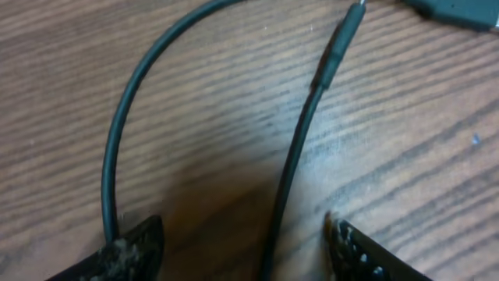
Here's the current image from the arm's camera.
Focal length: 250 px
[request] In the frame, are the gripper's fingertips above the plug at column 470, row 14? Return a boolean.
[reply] False.
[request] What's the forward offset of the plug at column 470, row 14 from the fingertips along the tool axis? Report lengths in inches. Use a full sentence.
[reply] The along-axis distance from the fingertips to the plug at column 470, row 14 works out to 1.9 in.
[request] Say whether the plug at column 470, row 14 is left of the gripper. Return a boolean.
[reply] false
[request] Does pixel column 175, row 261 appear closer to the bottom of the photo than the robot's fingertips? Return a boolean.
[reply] True.
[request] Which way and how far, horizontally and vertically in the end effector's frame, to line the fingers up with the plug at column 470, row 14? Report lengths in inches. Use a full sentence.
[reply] Aligning the claw with the plug at column 470, row 14 in the gripper's frame takes 3.7 in to the right and 2.9 in up.
